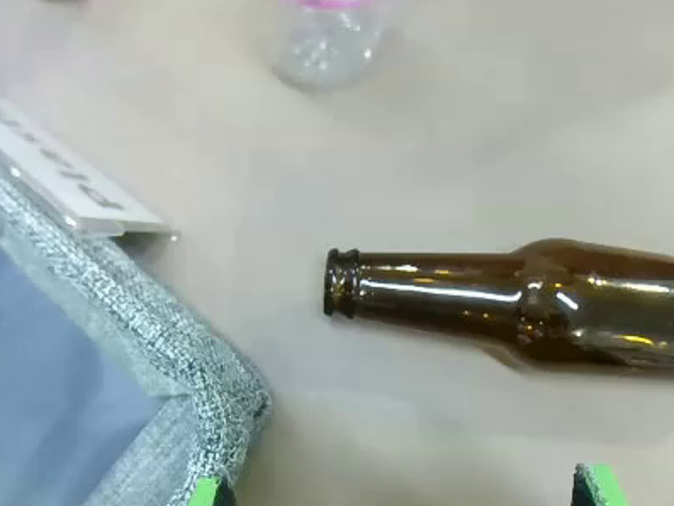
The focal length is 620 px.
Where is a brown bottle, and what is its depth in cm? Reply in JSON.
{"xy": [562, 301], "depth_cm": 22.7}
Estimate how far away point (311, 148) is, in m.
0.266
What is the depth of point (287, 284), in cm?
25.7
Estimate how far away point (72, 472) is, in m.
0.228
